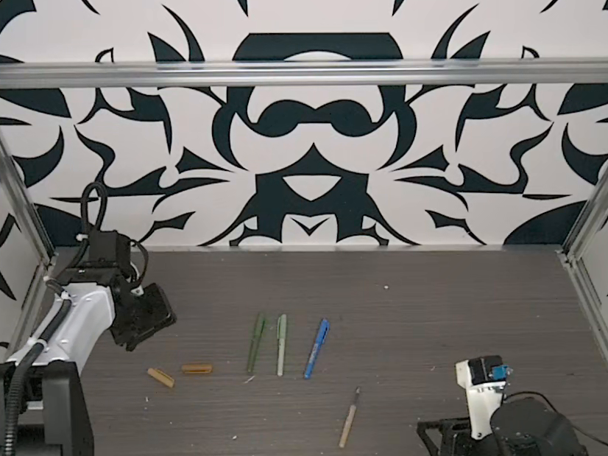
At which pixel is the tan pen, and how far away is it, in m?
(351, 412), 0.978 m
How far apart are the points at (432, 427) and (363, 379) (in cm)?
34.7
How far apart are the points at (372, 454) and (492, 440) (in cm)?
34.2
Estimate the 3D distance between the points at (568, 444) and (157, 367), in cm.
72.3
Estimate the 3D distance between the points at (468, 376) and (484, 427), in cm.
6.0
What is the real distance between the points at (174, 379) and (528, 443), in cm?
66.6
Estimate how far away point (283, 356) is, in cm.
105.4
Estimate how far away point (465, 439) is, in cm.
63.0
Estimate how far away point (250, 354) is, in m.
1.062
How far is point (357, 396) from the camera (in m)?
1.003
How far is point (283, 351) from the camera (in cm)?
106.6
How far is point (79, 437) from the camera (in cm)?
55.0
